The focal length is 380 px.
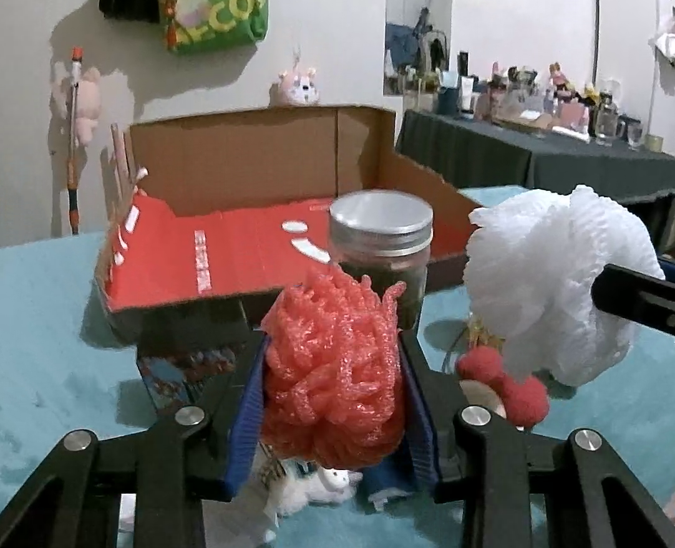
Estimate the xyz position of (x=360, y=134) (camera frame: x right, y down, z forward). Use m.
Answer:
(0.033, -0.197, 0.523)

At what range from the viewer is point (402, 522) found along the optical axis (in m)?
0.171

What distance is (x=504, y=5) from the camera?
4.119 ft

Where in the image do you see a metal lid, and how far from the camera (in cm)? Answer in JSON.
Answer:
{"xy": [380, 245], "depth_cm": 18.5}

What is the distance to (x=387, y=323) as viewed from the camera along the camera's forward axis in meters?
0.119

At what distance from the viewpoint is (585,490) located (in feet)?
0.168

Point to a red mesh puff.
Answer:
[334,370]

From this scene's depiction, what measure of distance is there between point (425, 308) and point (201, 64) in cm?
113.3

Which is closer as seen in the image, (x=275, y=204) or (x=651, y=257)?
(x=651, y=257)

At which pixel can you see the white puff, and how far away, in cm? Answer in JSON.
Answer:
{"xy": [552, 283], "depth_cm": 12.3}

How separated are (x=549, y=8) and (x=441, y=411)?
6.721 ft

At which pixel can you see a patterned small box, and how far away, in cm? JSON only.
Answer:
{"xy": [184, 376], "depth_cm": 19.7}

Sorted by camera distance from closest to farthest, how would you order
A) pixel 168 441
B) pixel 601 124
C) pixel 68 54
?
pixel 168 441 → pixel 68 54 → pixel 601 124

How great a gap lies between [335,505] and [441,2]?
1.599 metres

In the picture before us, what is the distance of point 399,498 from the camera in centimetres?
18.5

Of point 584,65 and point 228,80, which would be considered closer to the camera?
point 228,80

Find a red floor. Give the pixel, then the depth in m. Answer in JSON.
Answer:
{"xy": [221, 258], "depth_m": 0.401}

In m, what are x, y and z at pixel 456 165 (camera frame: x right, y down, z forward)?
(0.377, -0.336, 1.136)

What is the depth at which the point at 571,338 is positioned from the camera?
0.403 feet

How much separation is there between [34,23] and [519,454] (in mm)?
1497

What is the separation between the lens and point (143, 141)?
1.396 feet

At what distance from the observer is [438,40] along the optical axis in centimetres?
126.6
